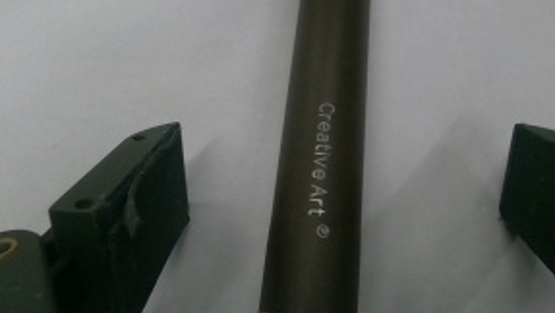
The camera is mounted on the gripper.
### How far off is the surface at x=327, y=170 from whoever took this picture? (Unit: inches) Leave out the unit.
3.3

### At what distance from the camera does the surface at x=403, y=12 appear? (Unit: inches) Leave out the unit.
4.7

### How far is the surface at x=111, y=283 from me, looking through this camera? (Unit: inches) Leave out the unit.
2.5

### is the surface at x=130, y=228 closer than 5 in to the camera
Yes

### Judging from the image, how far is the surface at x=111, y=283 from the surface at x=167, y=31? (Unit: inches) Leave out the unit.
3.2

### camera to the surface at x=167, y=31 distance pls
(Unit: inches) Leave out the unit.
4.8

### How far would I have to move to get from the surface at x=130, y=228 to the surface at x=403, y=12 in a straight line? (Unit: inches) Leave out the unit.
3.8

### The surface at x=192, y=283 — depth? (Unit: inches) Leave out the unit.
3.9

